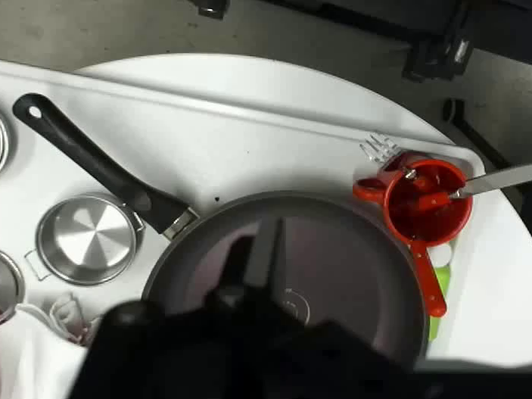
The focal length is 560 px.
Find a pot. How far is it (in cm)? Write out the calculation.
Position in the image: (87, 238)
Edges: (38, 223), (132, 260)
Apparent size = sqrt((132 - 38)**2 + (260 - 223)**2) = 101 px
Actual size ~ 10.5 cm
Distance from the camera = focal length * actual size / apparent size = 560 * 10.5 / 101 = 58.2 cm
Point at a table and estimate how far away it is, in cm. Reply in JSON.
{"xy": [518, 310], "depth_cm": 66.5}
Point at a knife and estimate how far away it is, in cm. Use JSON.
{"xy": [521, 176], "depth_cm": 55.6}
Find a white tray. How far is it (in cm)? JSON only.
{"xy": [253, 160], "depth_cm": 60.0}
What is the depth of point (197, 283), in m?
0.593
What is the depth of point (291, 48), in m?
1.318
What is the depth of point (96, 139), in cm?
58.0
